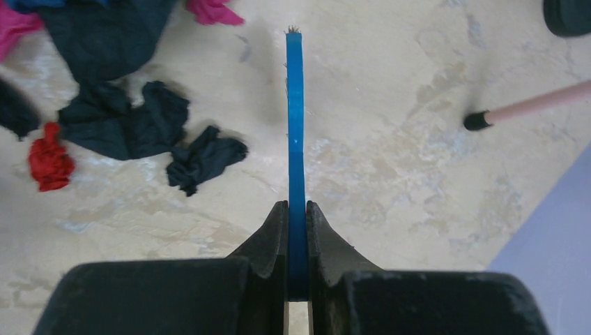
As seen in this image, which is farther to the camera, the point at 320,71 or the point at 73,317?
the point at 320,71

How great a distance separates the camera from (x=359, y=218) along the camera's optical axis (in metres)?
0.35

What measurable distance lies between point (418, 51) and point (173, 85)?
215 mm

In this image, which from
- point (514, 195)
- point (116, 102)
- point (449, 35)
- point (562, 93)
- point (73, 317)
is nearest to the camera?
point (73, 317)

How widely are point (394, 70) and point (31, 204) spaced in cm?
32.5

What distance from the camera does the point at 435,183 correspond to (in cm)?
36.2

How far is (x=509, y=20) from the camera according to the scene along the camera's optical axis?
289mm

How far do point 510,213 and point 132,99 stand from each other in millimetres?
495

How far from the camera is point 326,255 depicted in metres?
0.08

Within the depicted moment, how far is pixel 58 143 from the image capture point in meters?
0.22

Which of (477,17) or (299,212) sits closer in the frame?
(299,212)

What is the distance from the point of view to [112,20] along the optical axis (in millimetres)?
190

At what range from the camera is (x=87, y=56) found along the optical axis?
190 millimetres

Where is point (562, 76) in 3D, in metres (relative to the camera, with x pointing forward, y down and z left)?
(0.342, -0.109, -0.299)

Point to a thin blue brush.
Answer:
(295, 118)

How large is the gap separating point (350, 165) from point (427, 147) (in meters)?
0.09

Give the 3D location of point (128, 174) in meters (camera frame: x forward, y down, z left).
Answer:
(0.250, 0.002, 0.143)

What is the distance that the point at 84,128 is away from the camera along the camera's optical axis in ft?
0.68
